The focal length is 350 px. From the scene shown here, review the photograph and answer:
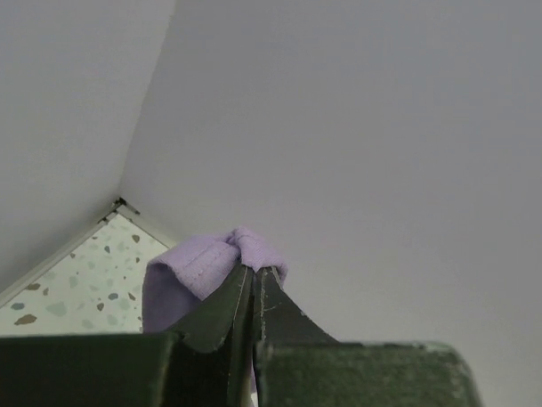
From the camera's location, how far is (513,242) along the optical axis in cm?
47.2

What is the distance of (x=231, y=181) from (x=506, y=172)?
40.0cm

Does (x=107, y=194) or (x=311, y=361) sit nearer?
(x=311, y=361)

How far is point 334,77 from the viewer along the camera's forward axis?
0.45 meters

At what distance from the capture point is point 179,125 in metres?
0.57

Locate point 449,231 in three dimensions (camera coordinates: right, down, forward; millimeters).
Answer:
(260, 40, 498)

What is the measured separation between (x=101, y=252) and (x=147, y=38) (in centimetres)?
37.7

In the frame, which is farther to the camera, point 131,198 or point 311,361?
point 131,198

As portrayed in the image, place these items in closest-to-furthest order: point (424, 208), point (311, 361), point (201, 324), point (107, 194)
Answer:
point (311, 361)
point (201, 324)
point (424, 208)
point (107, 194)

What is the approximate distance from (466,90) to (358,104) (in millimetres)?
126

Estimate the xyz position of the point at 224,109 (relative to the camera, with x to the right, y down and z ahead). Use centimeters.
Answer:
(-7.0, -14.3, 52.9)

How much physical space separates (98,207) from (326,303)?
0.48 meters

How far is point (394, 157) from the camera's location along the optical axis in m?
0.47

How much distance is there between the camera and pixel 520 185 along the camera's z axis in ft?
1.41

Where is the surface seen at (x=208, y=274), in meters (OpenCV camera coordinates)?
(-0.025, 0.028, 0.137)

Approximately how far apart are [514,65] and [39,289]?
71.1 centimetres

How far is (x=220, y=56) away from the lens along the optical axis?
0.49 meters

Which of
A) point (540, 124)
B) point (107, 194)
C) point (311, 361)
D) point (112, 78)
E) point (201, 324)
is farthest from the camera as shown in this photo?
point (107, 194)

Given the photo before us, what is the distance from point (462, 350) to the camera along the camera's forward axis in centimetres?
60.9

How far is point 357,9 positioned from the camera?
15.65 inches

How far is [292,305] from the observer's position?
3.70 inches

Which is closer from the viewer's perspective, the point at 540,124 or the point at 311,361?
the point at 311,361

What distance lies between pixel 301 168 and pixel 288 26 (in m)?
0.20
